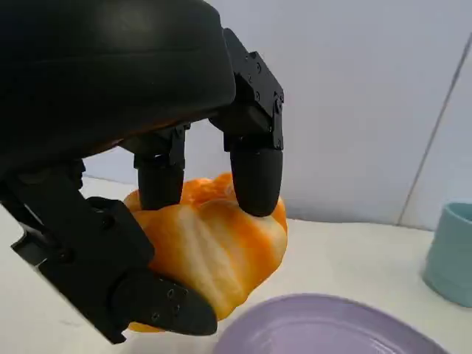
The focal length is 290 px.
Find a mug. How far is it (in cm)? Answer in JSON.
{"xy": [448, 272], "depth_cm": 31.0}
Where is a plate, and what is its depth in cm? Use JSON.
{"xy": [312, 324], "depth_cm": 24.6}
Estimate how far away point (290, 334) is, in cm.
23.6
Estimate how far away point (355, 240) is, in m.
0.407
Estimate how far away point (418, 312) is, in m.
0.294
